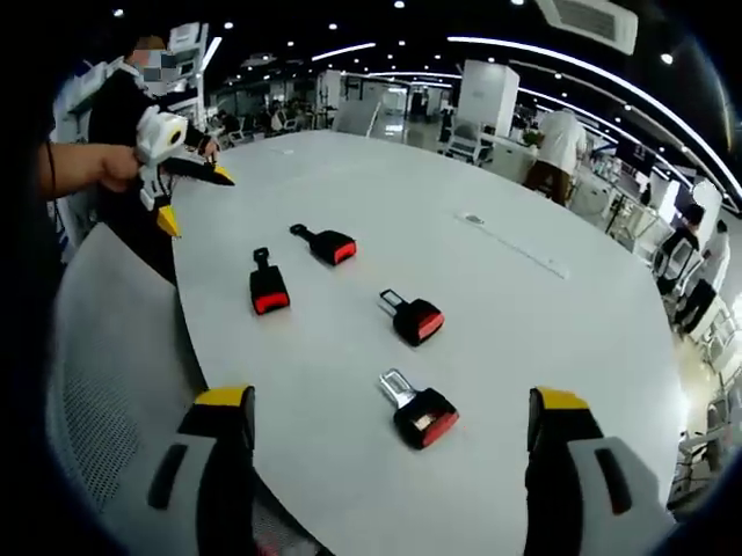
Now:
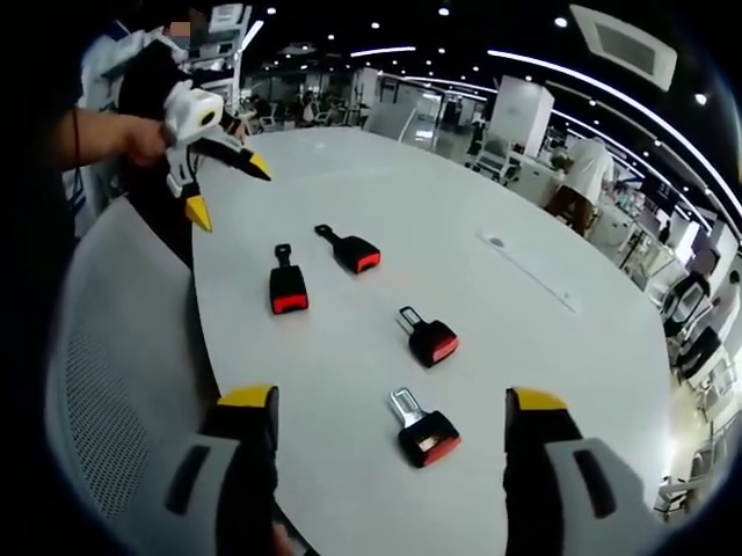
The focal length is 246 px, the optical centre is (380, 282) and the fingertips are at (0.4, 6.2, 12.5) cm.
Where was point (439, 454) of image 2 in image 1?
[438, 433]
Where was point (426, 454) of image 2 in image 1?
[423, 433]
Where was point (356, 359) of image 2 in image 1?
[342, 347]
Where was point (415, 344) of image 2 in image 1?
[399, 325]
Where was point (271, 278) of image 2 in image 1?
[251, 281]
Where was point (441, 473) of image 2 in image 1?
[441, 451]
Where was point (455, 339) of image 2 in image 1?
[439, 315]
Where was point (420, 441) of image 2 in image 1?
[415, 420]
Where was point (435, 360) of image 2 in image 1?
[421, 338]
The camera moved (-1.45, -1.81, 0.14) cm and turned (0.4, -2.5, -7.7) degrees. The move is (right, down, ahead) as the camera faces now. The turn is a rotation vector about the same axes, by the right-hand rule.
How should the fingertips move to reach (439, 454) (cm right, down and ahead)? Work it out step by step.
In image 1: (438, 433)
Lens distortion: too large to triangulate
Estimated depth ~ 18.2 cm
Right of the camera ~ 5.6 cm
Down from the camera ~ 16.0 cm
From the fingertips = (right, down, depth) - fingertips = (5.6, 16.0, 18.2) - (0.4, 6.2, 12.5) = (5.2, 9.8, 5.7) cm
Is that point where the fingertips would close? no
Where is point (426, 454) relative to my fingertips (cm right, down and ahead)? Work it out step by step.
In image 1: (423, 433)
Lens distortion: too large to triangulate
Estimated depth ~ 17.7 cm
Right of the camera ~ 4.1 cm
Down from the camera ~ 15.3 cm
From the fingertips = (right, down, depth) - fingertips = (4.1, 15.3, 17.7) - (0.4, 6.2, 12.5) = (3.7, 9.1, 5.2) cm
Is that point where the fingertips would close? no
